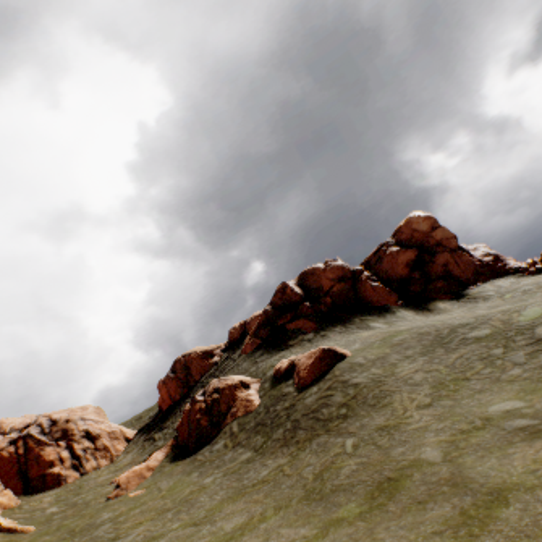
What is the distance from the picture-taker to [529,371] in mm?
17885

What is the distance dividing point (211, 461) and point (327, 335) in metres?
11.7

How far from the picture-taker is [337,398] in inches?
859

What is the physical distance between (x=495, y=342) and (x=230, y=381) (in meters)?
15.0

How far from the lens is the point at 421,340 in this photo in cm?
2469

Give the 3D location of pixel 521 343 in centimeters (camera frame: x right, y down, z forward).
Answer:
(1000, 303, 2030)

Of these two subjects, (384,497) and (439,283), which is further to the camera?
(439,283)

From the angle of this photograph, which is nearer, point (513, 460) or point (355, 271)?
point (513, 460)

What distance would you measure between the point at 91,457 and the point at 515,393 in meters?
31.1

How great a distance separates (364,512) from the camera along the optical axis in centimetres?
1276

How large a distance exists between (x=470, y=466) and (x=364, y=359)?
1141 cm

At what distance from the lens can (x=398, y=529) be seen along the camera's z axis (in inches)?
439

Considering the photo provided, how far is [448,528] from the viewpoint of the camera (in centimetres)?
1050

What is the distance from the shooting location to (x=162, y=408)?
4368cm

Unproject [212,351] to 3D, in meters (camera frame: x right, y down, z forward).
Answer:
(-4.84, 7.04, 42.81)

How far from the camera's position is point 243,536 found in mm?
14095

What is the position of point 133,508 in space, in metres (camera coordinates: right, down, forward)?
(-6.18, 10.81, 22.19)

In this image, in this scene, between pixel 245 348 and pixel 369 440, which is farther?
pixel 245 348

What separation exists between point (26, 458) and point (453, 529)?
112 ft

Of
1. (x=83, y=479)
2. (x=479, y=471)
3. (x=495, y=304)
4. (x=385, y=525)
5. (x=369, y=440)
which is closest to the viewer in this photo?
(x=385, y=525)

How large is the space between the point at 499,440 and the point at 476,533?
4.47 meters

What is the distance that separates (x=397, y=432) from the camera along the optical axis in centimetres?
1694

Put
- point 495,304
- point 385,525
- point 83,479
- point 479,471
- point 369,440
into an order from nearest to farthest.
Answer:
point 385,525, point 479,471, point 369,440, point 495,304, point 83,479
